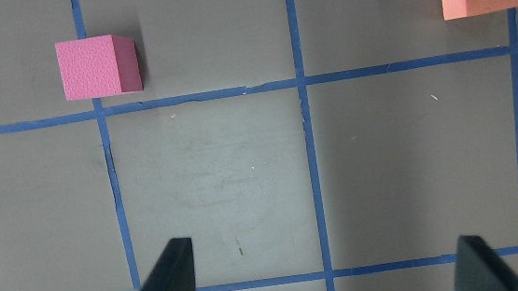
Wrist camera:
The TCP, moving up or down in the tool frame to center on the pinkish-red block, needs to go 2 in up.
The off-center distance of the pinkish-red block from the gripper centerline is 9 in left.
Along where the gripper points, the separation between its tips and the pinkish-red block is 12 in.
